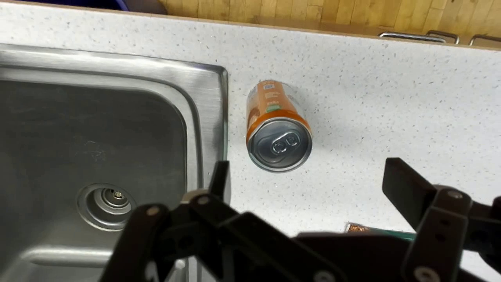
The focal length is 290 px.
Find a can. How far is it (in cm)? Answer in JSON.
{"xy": [279, 140], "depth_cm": 23.9}
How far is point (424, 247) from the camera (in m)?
0.078
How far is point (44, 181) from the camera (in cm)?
52.5
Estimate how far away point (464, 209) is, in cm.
10.1
